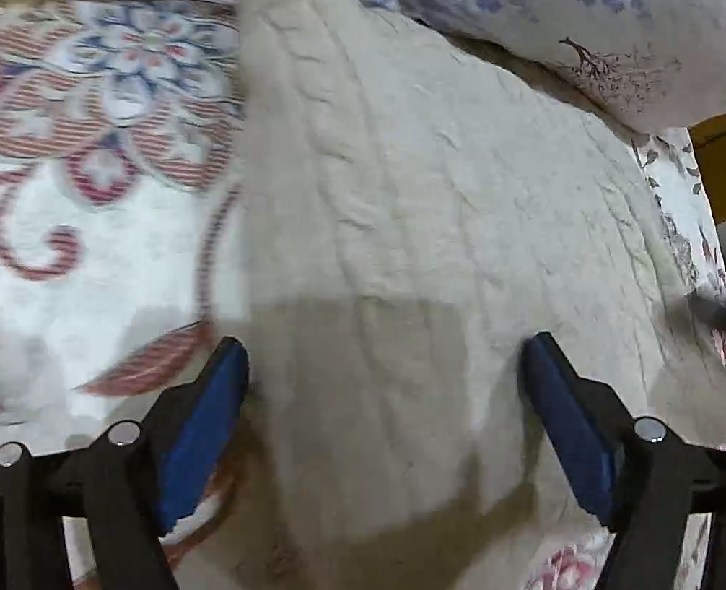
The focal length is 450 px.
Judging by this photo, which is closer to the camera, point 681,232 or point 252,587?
point 252,587

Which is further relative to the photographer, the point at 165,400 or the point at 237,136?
the point at 237,136

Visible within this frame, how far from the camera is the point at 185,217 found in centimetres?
11.3

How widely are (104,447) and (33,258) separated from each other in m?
0.05

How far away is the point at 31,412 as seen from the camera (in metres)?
0.08

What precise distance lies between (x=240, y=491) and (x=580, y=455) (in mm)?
84

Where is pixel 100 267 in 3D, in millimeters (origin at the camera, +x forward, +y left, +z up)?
(99, 67, 5)

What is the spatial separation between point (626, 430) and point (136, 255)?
12.2 cm

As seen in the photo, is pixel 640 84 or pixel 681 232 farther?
pixel 681 232

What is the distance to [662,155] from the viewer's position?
14.00 inches

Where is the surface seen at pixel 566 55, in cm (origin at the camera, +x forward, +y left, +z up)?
(22.8, -12.8, 14.8)

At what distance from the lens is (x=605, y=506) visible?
0.07m

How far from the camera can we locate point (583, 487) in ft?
0.27

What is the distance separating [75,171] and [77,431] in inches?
2.64

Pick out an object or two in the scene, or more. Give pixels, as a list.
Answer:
- beige knitted garment (434, 222)

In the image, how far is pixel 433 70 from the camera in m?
0.17

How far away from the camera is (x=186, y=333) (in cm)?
11.0

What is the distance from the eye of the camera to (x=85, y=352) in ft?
0.31
